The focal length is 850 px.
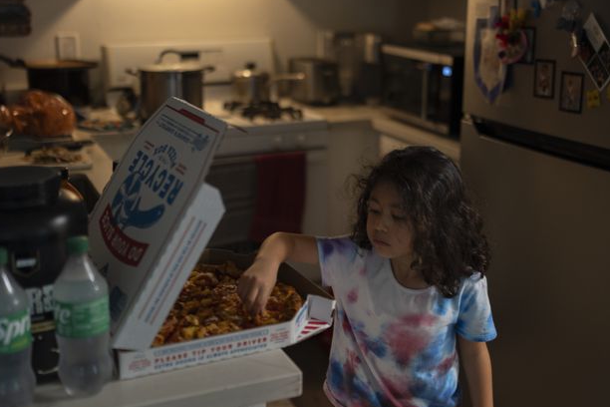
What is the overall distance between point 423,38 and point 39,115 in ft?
5.51

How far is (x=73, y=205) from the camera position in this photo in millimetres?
993

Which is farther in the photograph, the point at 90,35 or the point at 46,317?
the point at 90,35

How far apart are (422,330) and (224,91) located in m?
2.46

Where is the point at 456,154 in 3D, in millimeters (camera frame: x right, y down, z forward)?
(528, -172, 2967)

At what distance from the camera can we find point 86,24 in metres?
3.65

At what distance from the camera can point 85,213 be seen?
1.01m

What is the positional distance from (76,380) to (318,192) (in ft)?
8.54

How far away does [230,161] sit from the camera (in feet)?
10.8

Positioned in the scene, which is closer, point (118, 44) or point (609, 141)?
point (609, 141)

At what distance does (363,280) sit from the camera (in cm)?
161

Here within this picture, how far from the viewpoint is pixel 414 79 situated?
335 centimetres

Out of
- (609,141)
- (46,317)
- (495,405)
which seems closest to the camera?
(46,317)

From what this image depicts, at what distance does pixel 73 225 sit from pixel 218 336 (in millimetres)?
228

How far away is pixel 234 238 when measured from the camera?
11.3ft

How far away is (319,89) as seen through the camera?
379 cm

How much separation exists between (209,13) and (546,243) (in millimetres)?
2206

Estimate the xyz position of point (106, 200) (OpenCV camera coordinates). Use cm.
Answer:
(-29, 0, 123)

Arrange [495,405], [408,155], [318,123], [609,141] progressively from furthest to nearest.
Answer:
[318,123]
[495,405]
[609,141]
[408,155]

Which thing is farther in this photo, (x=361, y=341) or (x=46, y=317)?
(x=361, y=341)

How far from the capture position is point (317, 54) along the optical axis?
13.4 feet

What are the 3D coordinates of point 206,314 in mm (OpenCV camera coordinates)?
(-132, 150, 1140)

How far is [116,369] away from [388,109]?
8.88ft
